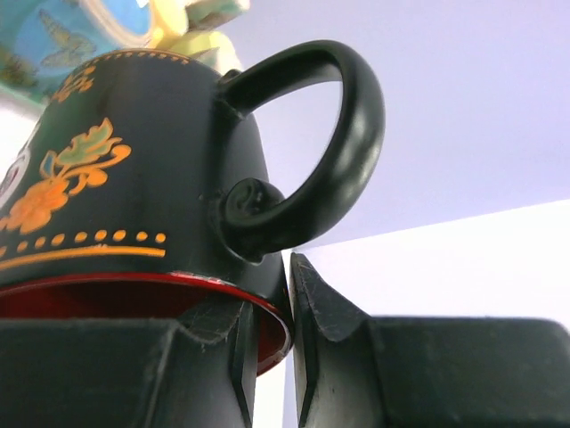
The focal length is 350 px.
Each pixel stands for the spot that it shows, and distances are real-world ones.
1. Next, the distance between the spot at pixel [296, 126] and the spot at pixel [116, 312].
They're about 0.584 m apart.
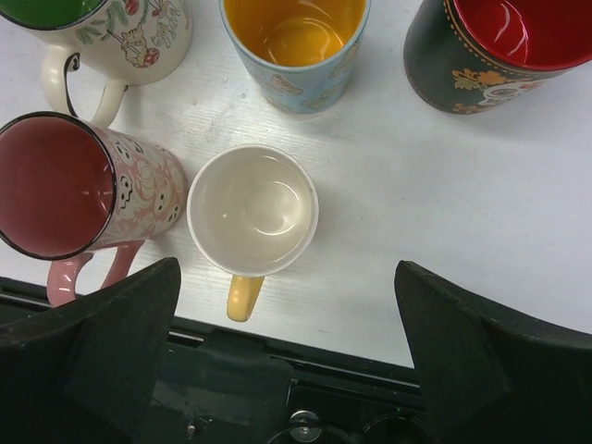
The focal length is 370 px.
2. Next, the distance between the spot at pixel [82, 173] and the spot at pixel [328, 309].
They're about 0.231 m apart.
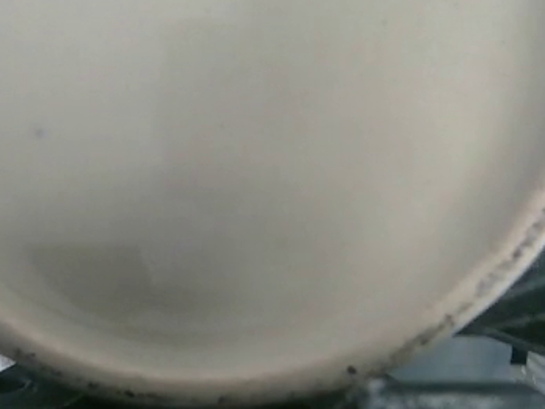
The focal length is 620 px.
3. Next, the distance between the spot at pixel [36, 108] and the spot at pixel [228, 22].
They're about 0.026 m apart.
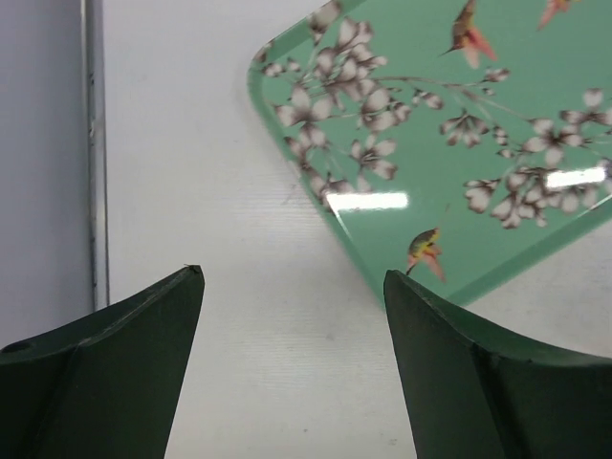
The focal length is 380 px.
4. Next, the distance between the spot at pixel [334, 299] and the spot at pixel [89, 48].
They're about 0.370 m apart.
